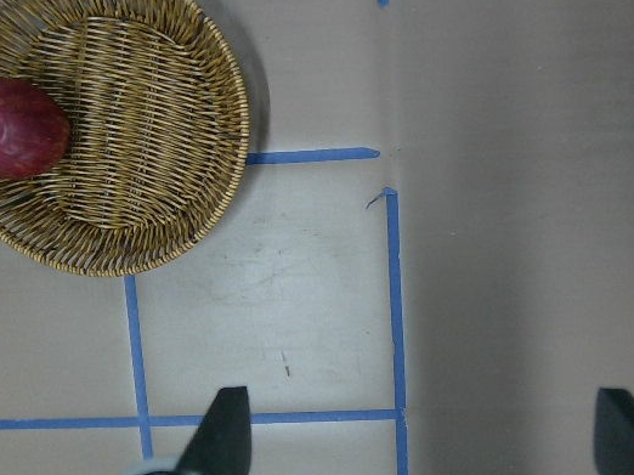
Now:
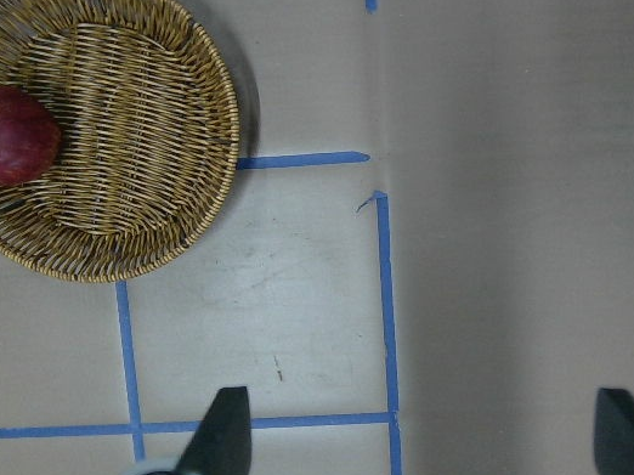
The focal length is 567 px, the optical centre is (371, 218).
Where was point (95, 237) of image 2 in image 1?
[104, 231]
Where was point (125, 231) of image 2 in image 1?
[134, 225]
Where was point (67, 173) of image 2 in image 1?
[76, 166]
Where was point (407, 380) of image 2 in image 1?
[415, 378]
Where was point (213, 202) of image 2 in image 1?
[222, 197]
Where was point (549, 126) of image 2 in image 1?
[562, 124]
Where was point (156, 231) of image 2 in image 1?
[164, 225]
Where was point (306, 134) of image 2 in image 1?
[316, 129]
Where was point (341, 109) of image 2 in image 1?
[352, 105]
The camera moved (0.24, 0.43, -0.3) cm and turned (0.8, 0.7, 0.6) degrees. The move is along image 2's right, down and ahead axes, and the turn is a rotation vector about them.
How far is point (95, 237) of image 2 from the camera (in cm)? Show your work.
Same point in image 1: (104, 231)
Lens distortion: small
Corrected for the turn = (104, 231) rotated by (-0.8, -0.7, -0.6) degrees = (96, 242)
Shift in y = 242 - 237 = 5 px, too small to triangulate
Estimated depth ≈ 48.9 cm
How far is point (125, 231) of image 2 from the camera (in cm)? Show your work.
Same point in image 1: (134, 225)
Lens distortion: small
Corrected for the turn = (134, 225) rotated by (-0.8, -0.7, -0.6) degrees = (126, 236)
Shift in y = 236 - 231 = 5 px, too small to triangulate
Estimated depth ≈ 49.0 cm
